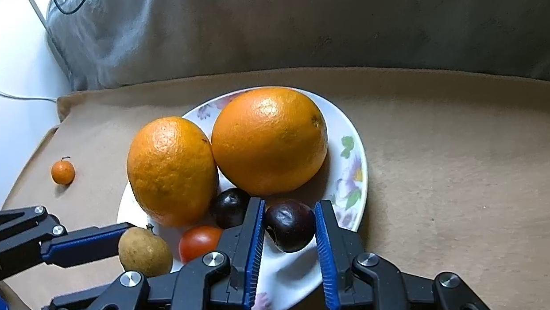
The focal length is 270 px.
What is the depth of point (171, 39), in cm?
24.7
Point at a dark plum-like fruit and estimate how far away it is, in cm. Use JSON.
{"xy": [288, 225], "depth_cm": 11.0}
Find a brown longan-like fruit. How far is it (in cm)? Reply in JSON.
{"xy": [145, 250], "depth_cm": 10.5}
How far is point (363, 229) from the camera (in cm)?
14.9
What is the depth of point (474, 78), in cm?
17.8
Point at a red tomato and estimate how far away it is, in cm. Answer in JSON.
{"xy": [198, 241], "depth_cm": 14.1}
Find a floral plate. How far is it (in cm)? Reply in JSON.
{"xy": [351, 159], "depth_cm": 15.3}
